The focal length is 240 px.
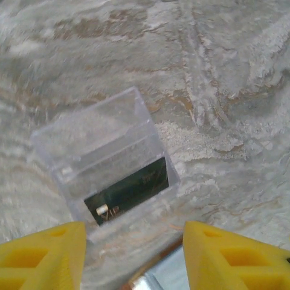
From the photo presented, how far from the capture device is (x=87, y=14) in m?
0.292

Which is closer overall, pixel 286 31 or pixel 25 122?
pixel 25 122

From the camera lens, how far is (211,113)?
300 mm

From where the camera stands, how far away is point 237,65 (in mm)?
320

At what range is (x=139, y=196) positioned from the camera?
0.244 meters

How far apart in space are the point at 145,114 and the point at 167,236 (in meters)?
0.140

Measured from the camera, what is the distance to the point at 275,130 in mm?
312

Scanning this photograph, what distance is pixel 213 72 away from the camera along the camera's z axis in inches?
12.24

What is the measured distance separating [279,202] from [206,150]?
110mm

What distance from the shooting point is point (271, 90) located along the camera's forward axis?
32.2cm

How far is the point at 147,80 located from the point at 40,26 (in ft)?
0.475

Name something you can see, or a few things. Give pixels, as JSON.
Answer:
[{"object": "clear box", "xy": [98, 133]}]

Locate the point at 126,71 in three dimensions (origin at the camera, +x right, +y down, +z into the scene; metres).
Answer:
(-0.022, -0.090, 0.289)

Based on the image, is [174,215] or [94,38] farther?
[94,38]

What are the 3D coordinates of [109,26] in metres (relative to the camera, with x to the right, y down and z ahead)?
(-0.045, -0.149, 0.295)

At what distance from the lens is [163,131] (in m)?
0.284

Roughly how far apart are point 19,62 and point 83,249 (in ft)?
0.837
